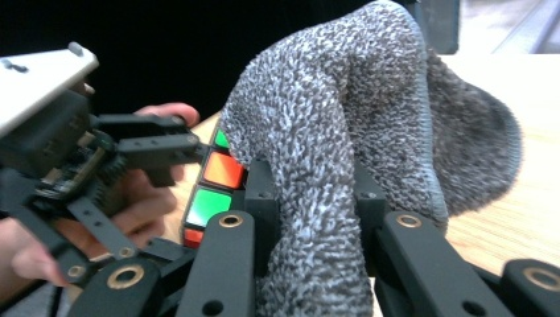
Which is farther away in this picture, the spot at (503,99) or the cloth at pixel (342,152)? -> the spot at (503,99)
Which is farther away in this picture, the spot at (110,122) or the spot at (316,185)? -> the spot at (110,122)
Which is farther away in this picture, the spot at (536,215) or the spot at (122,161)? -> the spot at (536,215)
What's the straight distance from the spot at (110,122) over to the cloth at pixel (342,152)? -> 17.4 centimeters
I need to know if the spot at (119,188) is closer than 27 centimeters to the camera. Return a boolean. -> true
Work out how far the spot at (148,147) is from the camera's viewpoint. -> 18.4 centimeters
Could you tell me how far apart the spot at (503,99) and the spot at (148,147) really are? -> 37.8 centimeters
